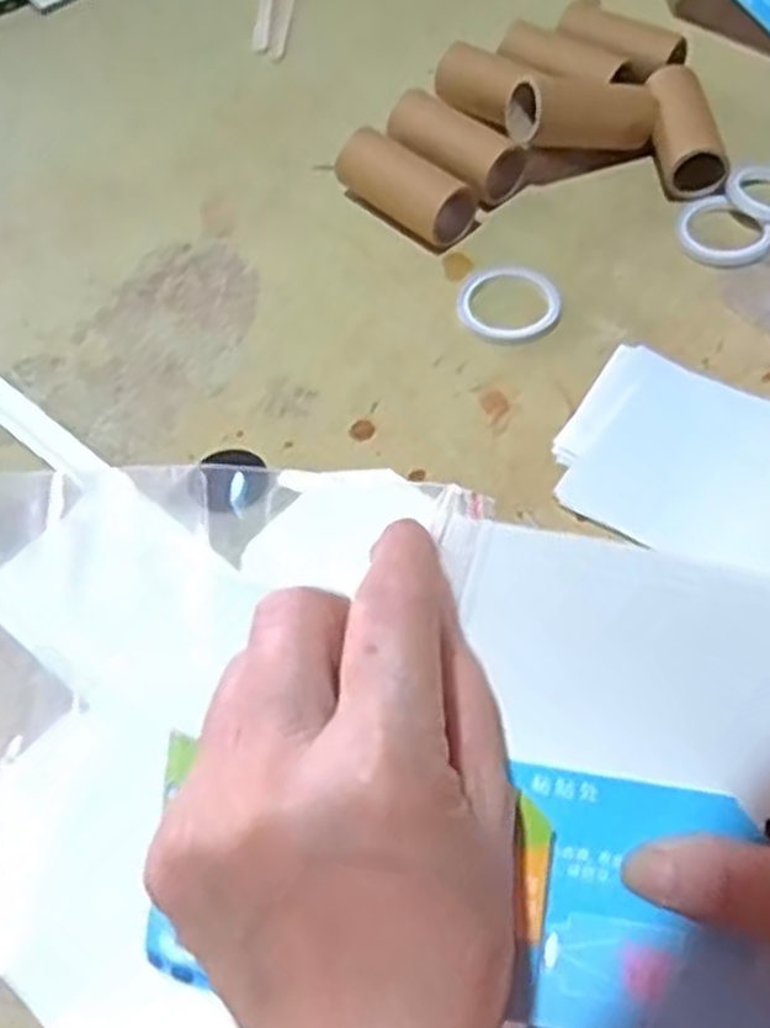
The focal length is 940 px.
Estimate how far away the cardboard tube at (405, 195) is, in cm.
47.9
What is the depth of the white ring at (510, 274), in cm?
44.8
